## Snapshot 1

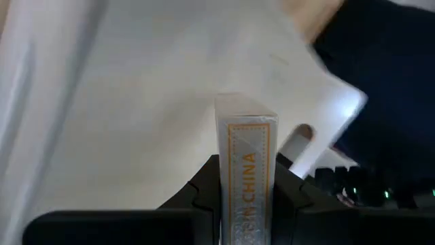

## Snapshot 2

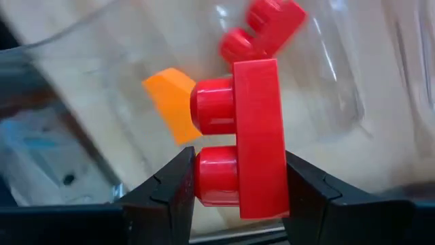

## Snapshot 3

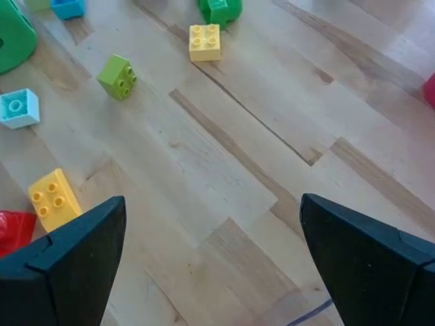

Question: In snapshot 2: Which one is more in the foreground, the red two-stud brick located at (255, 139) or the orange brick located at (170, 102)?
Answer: The red two-stud brick

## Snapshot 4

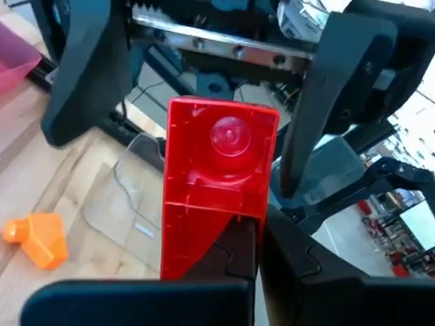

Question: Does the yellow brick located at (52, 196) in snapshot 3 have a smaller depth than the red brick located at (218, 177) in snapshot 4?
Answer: Nope

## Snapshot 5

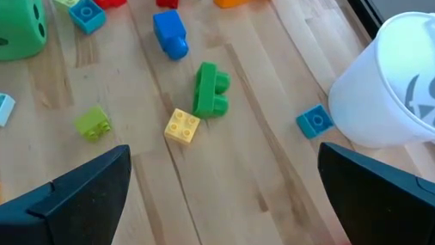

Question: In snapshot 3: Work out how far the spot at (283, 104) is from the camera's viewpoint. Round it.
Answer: 30 cm

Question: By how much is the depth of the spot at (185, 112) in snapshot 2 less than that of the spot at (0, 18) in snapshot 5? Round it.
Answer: 8 cm

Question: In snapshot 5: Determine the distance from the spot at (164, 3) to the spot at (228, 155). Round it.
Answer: 23 cm

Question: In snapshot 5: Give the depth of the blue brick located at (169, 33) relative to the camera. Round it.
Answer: 35 cm

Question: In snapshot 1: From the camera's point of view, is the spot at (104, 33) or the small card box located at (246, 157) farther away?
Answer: The spot at (104, 33)

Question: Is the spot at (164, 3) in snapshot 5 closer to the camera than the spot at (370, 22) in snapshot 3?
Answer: Nope

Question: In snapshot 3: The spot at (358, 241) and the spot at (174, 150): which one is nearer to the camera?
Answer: The spot at (358, 241)

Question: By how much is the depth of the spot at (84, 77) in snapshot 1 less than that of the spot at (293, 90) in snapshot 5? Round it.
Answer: 29 cm

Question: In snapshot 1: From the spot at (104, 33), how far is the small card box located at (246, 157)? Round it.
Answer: 8 cm

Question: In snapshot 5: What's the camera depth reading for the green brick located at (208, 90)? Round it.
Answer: 33 cm

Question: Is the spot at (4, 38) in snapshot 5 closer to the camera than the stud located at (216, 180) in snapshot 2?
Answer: Nope

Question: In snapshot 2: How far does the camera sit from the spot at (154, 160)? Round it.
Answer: 25 cm

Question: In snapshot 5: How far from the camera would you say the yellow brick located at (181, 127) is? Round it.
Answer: 32 cm

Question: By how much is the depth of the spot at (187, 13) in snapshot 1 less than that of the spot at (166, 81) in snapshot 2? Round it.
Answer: 6 cm

